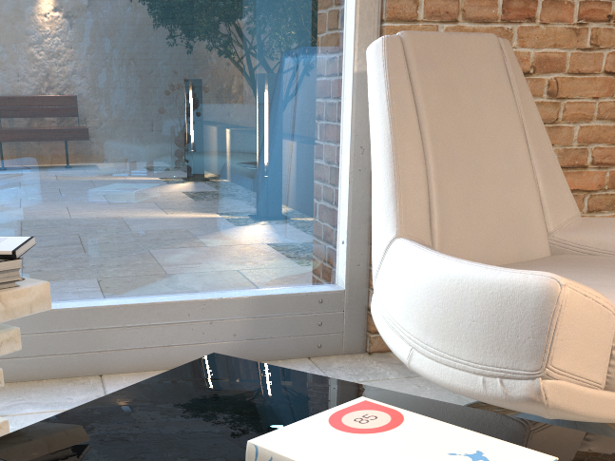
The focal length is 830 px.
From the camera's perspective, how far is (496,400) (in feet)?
5.27

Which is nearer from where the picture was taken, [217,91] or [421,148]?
[421,148]

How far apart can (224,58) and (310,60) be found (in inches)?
10.5

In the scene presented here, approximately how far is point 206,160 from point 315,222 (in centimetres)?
41

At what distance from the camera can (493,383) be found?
1613 mm

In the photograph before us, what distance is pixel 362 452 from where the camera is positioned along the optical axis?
3.51 feet

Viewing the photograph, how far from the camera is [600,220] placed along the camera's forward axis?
242 cm

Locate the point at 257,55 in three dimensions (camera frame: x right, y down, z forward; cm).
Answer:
(-16, -51, 266)

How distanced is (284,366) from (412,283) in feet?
3.01

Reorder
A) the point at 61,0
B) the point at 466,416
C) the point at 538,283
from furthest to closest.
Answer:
the point at 61,0 > the point at 538,283 > the point at 466,416

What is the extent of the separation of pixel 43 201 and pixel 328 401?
1428mm

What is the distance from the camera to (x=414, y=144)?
2.22 meters

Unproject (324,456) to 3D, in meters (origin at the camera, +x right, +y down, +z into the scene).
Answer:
(0.02, 0.29, 1.06)

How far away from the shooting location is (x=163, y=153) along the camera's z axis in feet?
8.55

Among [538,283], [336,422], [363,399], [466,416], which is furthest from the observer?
[538,283]

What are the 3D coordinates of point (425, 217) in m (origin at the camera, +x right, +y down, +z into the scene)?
(0.30, -0.03, 2.18)

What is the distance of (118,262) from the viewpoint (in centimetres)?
261

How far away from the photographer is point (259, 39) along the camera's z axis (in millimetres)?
2651

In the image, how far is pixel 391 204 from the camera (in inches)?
84.5

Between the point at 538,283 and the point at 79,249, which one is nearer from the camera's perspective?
the point at 538,283

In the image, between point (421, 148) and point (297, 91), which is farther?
point (297, 91)

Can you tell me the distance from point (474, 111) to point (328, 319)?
0.82 metres

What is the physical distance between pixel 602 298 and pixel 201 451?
823 mm
